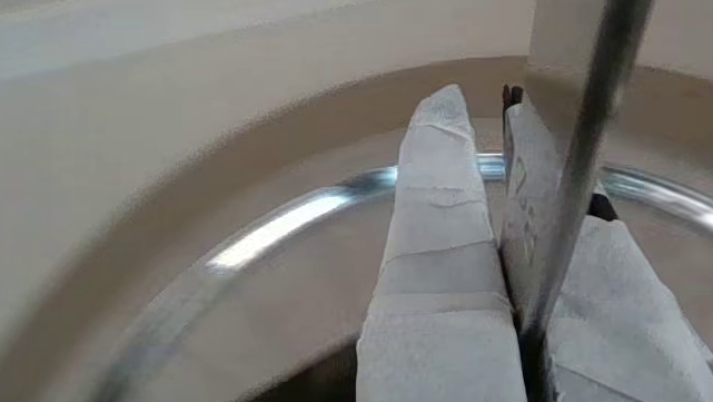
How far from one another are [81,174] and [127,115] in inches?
1.00

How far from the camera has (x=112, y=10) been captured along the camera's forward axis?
26.2 cm

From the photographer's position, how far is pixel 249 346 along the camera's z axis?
0.209m

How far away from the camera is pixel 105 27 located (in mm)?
267

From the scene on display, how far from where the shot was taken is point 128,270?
224mm

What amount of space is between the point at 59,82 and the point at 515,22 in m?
0.168

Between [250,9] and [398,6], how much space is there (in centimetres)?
5.4

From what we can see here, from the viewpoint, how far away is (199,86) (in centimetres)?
25.8

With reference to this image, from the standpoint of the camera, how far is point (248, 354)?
208 millimetres

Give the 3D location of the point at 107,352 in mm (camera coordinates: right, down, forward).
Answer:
(-68, 41, 209)

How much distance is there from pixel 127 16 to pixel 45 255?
0.290 ft

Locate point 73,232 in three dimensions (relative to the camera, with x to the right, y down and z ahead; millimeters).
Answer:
(-89, 9, 240)

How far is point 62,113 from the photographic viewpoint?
0.266m

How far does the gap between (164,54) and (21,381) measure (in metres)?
0.120

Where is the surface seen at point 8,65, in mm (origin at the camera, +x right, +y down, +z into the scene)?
(-128, -51, 277)

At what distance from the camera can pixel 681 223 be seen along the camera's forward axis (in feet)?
0.631

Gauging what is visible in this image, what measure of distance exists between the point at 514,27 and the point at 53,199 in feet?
0.540

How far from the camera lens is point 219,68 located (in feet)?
0.854
